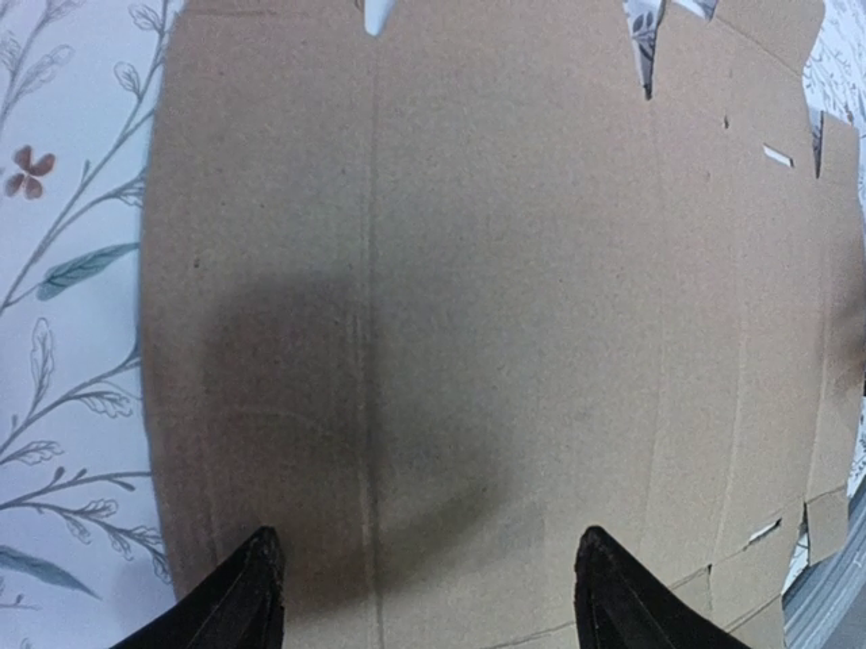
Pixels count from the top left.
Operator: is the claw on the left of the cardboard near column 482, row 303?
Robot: yes
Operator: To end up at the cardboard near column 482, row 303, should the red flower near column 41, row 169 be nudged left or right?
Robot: right
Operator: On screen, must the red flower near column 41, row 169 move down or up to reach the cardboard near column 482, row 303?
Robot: down
